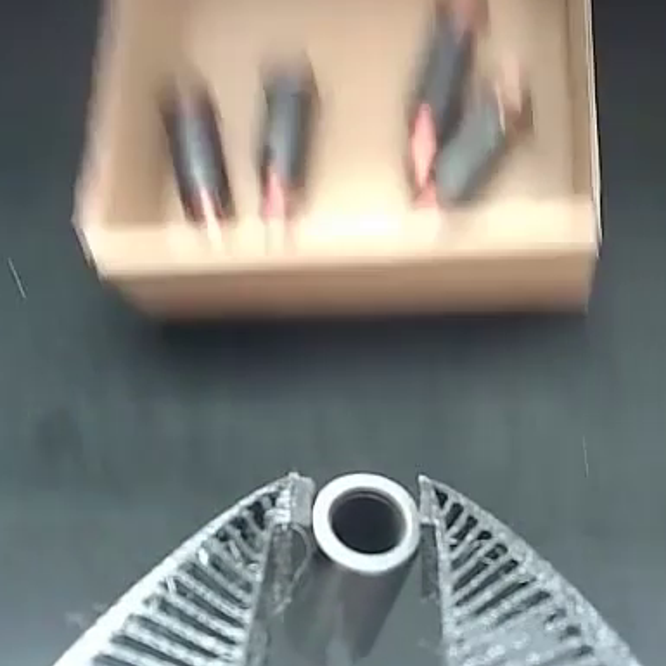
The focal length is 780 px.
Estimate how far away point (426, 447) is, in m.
0.250
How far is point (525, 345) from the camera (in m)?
0.256
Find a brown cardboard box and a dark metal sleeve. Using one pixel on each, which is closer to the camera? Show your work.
Brown cardboard box: pixel (362, 255), depth ≈ 23.3 cm
Dark metal sleeve: pixel (189, 113), depth ≈ 28.1 cm
Compare the depths: 23.3 < 28.1
Closer to the camera: brown cardboard box
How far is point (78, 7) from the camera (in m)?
0.328
